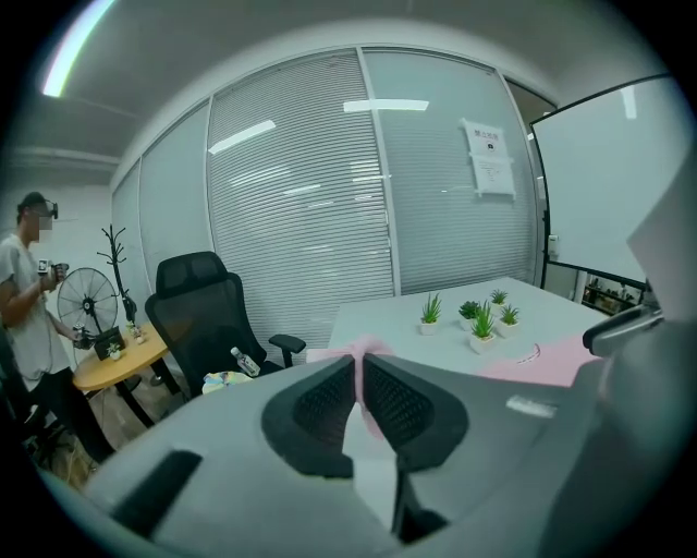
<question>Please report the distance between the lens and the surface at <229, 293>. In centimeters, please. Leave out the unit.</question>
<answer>75.6</answer>
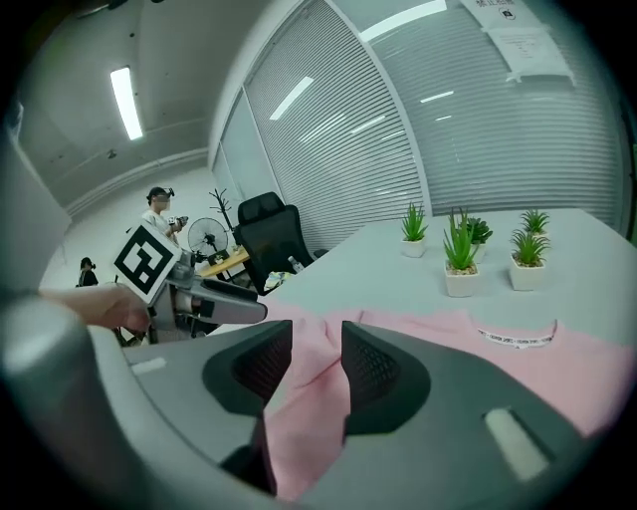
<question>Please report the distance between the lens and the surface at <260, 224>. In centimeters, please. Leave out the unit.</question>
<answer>109.1</answer>
